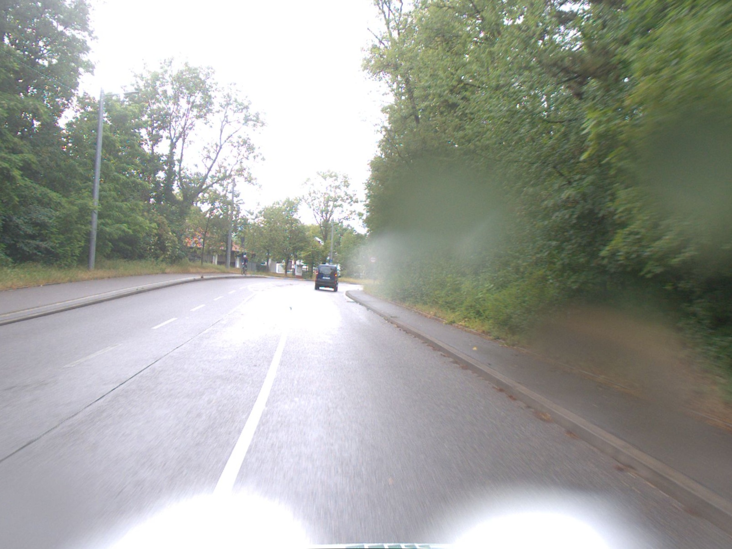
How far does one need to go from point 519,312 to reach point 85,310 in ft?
38.1

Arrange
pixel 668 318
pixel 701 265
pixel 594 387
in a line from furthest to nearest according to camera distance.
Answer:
pixel 668 318 → pixel 701 265 → pixel 594 387

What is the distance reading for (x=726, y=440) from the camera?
6.29 meters

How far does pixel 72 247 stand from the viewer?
32.7m

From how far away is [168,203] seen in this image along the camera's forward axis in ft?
179

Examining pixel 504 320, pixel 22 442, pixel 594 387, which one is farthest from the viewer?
pixel 504 320

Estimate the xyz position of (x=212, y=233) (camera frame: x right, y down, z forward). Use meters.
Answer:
(-13.50, -3.44, 65.09)

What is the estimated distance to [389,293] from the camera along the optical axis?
124 ft

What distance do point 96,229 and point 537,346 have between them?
27652 millimetres

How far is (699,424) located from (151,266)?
43.9 meters

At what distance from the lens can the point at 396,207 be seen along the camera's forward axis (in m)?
38.7

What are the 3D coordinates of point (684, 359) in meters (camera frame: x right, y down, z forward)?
(4.18, 1.06, 9.71)

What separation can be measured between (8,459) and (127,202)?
41.1m

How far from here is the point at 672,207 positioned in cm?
775

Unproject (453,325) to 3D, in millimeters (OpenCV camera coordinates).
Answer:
(2259, 1263, 19109)

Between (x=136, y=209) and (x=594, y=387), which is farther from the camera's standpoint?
(x=136, y=209)

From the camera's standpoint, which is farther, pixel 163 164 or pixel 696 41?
pixel 163 164

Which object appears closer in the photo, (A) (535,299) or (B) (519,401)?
(B) (519,401)

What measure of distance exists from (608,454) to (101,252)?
1369 inches

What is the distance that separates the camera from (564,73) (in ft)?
28.7

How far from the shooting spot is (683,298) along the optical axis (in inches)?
419

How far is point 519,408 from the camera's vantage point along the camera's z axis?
27.5 ft

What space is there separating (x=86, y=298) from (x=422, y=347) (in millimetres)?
12891
